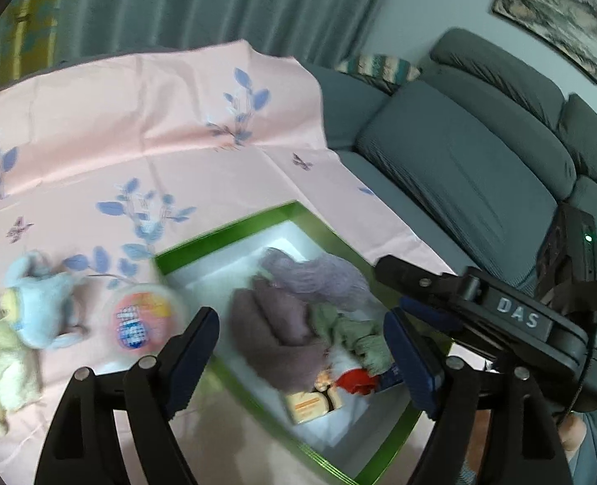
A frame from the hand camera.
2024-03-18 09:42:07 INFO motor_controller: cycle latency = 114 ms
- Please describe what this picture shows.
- A black gripper is held over a table with a pale pink floral covering, on which there are a green-rimmed box of assorted soft and small items, a round container and plush toys, with a sofa in the background.
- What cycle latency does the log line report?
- The reported cycle latency is 114 ms.
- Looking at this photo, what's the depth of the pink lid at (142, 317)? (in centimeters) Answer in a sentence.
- I'd estimate 13.6 centimeters.
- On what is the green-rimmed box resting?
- It is resting on a table covered with a pale pink floral cloth.
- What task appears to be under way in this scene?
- Items appear to be being placed into or taken out of a box with a gripper.
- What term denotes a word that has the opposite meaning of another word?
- An antonym.
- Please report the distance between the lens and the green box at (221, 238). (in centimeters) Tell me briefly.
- Somewhere near 26.3 centimeters.
